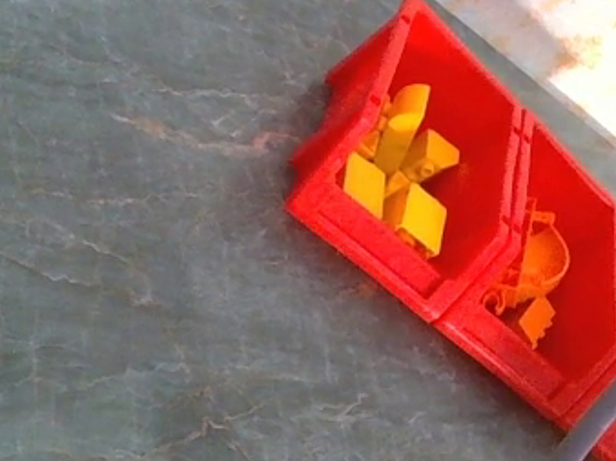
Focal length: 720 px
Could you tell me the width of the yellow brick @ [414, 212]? 1.5 inches
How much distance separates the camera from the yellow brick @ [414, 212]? 17.1 inches
